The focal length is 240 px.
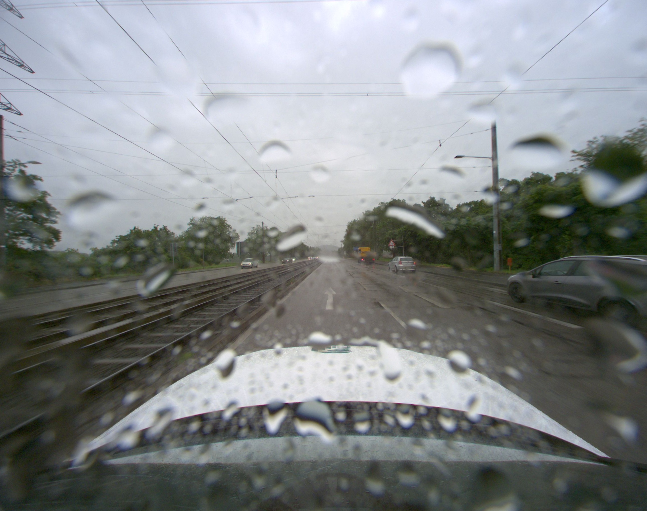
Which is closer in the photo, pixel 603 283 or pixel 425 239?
pixel 603 283

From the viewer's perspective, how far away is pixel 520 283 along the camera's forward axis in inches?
293

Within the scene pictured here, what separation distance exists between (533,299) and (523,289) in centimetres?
42

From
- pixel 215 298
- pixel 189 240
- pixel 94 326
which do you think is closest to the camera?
pixel 94 326

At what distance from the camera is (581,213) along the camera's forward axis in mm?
10571

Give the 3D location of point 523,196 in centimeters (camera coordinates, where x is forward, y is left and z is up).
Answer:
(1178, -949, 277)

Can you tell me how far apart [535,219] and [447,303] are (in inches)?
405

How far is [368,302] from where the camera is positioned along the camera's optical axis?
300 inches

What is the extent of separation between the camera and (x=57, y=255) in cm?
2062

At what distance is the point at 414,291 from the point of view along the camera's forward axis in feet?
32.3

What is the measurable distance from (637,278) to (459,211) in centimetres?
4221

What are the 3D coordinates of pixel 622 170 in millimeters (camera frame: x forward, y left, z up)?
(10716, -13022, 3649)

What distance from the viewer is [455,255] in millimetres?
37019

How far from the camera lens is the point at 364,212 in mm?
76703

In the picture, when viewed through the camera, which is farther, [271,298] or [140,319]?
[271,298]

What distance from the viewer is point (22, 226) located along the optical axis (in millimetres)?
18049

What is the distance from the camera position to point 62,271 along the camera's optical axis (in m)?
19.7

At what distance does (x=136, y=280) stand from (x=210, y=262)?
38.1 meters

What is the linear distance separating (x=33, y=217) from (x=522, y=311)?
106 feet

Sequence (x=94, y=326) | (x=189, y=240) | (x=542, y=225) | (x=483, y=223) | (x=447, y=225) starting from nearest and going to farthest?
(x=94, y=326) < (x=542, y=225) < (x=483, y=223) < (x=447, y=225) < (x=189, y=240)

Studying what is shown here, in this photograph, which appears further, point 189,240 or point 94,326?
point 189,240

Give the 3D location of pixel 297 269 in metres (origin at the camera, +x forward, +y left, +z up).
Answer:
(30.14, 3.75, -1.89)

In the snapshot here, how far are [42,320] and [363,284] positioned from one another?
11110 millimetres
